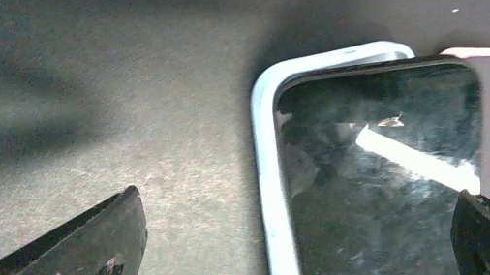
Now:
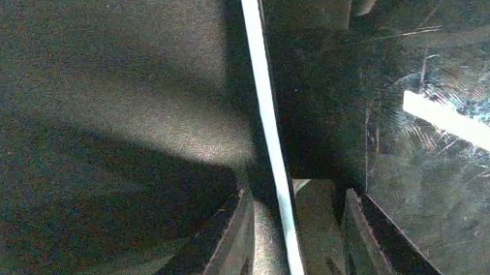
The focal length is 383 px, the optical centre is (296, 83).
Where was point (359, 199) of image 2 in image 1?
on the gripper
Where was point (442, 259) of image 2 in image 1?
out of view
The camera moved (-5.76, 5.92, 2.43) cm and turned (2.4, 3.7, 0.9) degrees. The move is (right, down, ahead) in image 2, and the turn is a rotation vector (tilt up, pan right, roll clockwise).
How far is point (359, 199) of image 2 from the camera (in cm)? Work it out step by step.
Match in image 1: it moves with the camera, so can't triangulate
Depth by eye ≈ 8.6 cm
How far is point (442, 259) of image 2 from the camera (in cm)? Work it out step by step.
Match in image 1: out of view, so can't triangulate
Depth by eye ≈ 12.7 cm
